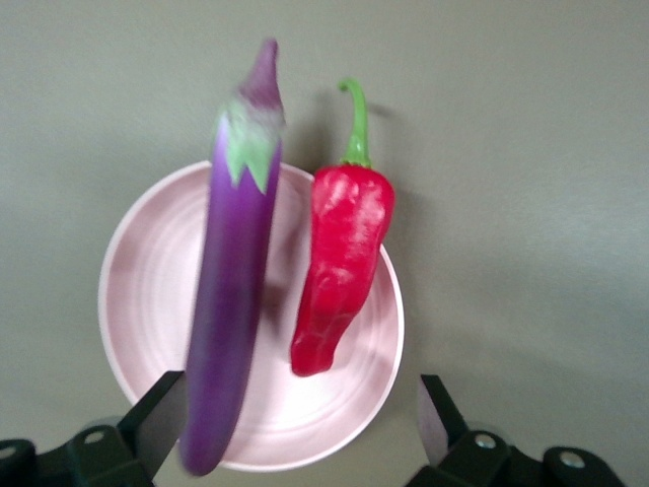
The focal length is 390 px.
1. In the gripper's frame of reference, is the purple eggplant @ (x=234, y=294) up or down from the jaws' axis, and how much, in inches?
up 1.3 inches
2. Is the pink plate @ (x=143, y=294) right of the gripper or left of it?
left
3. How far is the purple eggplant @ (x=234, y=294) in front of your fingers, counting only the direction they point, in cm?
5.5 centimeters
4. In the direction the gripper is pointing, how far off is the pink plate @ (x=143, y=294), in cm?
11.0 centimeters
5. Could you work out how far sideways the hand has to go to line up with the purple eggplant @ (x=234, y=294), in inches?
left 1.6 inches
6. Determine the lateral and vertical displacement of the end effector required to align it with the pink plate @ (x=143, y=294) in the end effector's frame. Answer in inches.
left 4.6 inches, up 0.8 inches
